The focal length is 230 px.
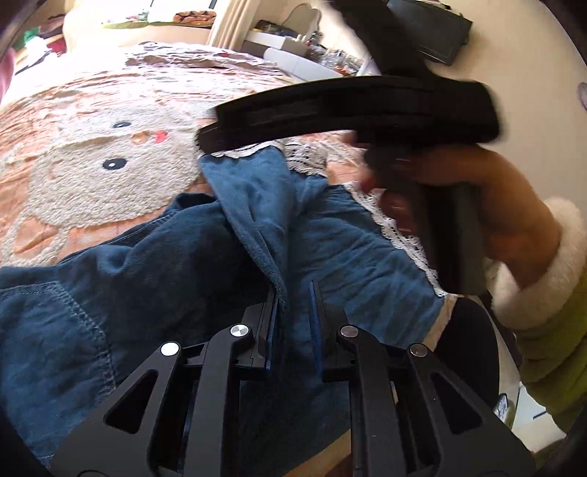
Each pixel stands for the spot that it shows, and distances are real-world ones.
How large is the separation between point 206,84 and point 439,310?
0.639m

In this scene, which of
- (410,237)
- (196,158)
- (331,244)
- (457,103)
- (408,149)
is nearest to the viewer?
(457,103)

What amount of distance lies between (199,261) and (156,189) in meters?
0.119

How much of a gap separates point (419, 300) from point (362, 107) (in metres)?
0.187

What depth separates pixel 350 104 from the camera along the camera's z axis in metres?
0.070

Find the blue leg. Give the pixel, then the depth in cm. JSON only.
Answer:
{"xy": [256, 205], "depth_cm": 17.3}

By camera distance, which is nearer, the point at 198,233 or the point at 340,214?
the point at 198,233

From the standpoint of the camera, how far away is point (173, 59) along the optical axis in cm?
54.2

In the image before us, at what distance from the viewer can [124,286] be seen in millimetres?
81

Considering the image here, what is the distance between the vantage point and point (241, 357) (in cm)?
6.6

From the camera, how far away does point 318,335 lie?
7.7 cm

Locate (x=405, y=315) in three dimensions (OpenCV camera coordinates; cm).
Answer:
(9.7, 7.0, 16.9)

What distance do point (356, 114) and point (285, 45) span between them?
2320 mm

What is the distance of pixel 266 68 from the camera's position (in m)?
0.813

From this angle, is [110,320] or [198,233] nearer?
[110,320]

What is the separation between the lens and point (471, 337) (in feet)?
0.705

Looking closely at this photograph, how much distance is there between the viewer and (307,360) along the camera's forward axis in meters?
0.113

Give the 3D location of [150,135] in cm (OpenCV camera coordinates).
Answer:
(-18.5, -12.7, 23.0)
